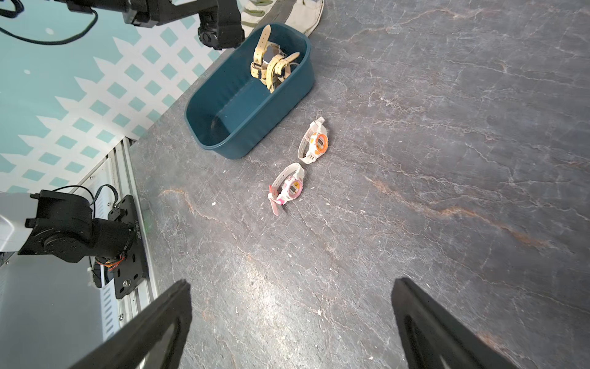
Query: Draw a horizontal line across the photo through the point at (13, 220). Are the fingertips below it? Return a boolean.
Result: true
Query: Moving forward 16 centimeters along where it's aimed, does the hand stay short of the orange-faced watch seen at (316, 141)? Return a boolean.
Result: true
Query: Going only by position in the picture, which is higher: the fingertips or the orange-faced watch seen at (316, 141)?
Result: the orange-faced watch seen at (316, 141)
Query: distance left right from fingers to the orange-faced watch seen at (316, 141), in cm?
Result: 3.5 to the right
